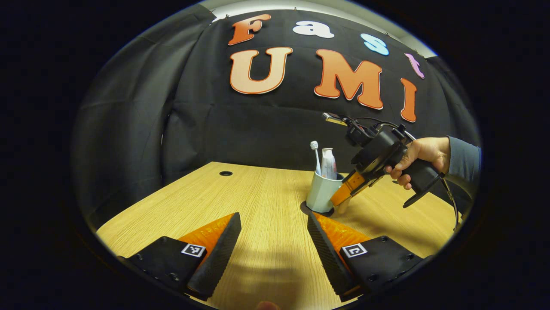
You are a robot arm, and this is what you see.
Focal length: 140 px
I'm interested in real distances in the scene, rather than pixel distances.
Next, the distance between the spot at pixel column 275, row 94 and the spot at pixel column 297, row 196. Answer in a sentence.
Answer: That's roughly 19.2 in.
closer one? the spot at pixel column 368, row 91 / the spot at pixel column 218, row 238
Answer in a sentence.
Answer: It looks like the spot at pixel column 218, row 238 is nearer.
Which one's further back, the spot at pixel column 297, row 196 or the spot at pixel column 275, row 94? Tell me briefly.
Answer: The spot at pixel column 275, row 94.
Which is the more distant of the spot at pixel column 160, row 175 and the spot at pixel column 375, row 241? Answer in a sentence.
Answer: That's the spot at pixel column 160, row 175.
Distance, the spot at pixel column 160, row 175 to the spot at pixel column 375, row 241? Tell me briefly.
Answer: About 30.2 in apart.
the depth at the spot at pixel column 269, row 184? Tell me briefly.
Answer: Estimated at 19.5 in.
How far are the spot at pixel column 368, row 91 and the spot at pixel column 269, row 184 from each other? Tell me briefly.
Answer: ~27.0 in
